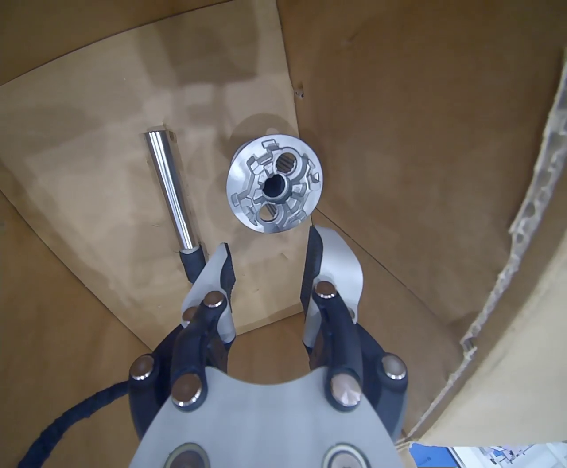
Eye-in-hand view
Question: Are the camera and the spot at pixel (213, 282) separated by more than 2 in? Reply YES or NO.
Answer: YES

Question: Are the camera and the shiny metal rod at (171, 186) separated by more than 3 in? Reply YES or NO.
Answer: YES

Question: Are the camera and the round metal disc at (274, 186) separated by more than 2.1 in? Reply YES or NO.
Answer: YES

Question: Are the camera and the box floor at (110, 110) separated by more than 2.4 in? Reply YES or NO.
Answer: YES

Question: Are the camera and the spot at pixel (290, 166) separated by more than 3 in? Reply YES or NO.
Answer: YES

Question: Are the camera and the spot at pixel (365, 68) separated by more than 2 in? Reply YES or NO.
Answer: YES

Question: Please compare the spot at pixel (465, 243) and the spot at pixel (71, 142) and say which is nearer to the camera.
Answer: The spot at pixel (465, 243)

Question: Along the viewing direction, how far away is the spot at pixel (196, 365)?
Answer: 2.5 in

